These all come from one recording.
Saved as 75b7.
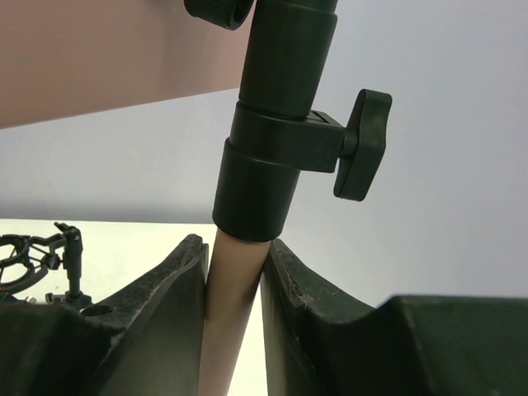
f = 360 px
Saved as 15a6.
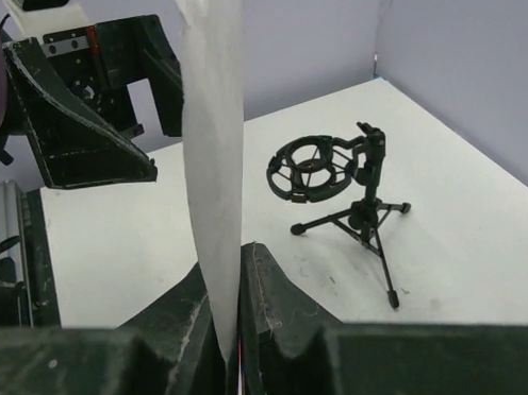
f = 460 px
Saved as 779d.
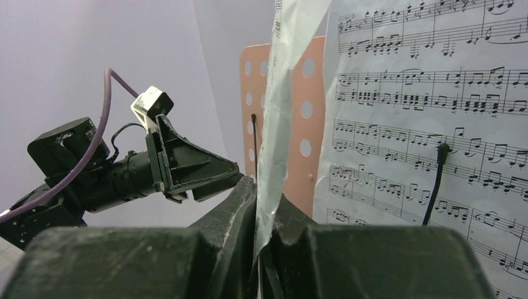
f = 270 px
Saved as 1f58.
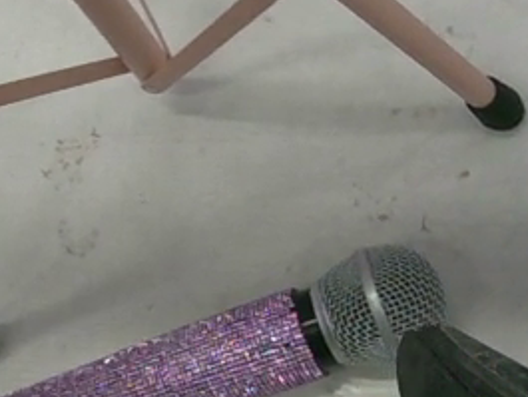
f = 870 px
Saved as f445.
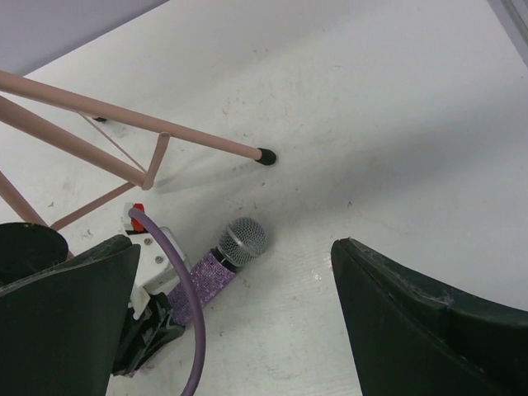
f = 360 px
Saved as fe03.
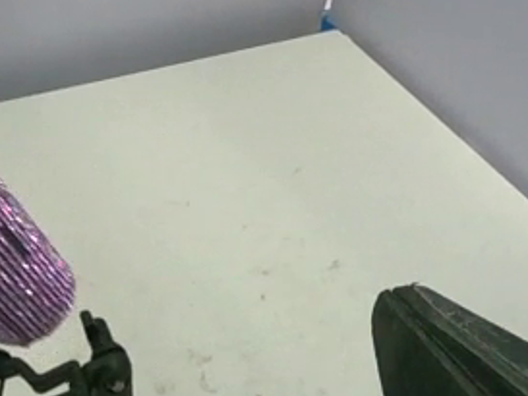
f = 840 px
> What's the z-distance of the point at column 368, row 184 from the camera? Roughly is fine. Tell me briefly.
Estimated at 79 cm.
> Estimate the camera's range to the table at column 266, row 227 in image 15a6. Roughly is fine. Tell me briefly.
Its depth is about 69 cm.
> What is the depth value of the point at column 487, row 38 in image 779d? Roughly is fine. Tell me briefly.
About 15 cm from the camera.
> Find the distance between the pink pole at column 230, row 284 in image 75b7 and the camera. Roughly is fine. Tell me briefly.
The depth is 12 cm.
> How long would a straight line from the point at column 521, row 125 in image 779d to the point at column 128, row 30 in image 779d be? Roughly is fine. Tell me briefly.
~83 cm
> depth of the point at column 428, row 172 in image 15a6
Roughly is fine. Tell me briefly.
76 cm.
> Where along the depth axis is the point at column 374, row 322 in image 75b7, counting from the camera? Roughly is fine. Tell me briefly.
It's roughly 4 cm from the lens.
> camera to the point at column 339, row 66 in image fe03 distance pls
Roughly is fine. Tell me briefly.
Roughly 93 cm from the viewpoint.
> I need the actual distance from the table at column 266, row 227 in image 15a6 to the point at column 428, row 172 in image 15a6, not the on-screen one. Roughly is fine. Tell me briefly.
I'd say 28 cm.
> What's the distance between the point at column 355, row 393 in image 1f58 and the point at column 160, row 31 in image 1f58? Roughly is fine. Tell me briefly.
Looks like 22 cm.
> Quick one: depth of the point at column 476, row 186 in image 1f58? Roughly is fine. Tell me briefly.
I'd estimate 41 cm.
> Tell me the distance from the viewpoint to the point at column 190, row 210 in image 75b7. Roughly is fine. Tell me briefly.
92 cm or so.
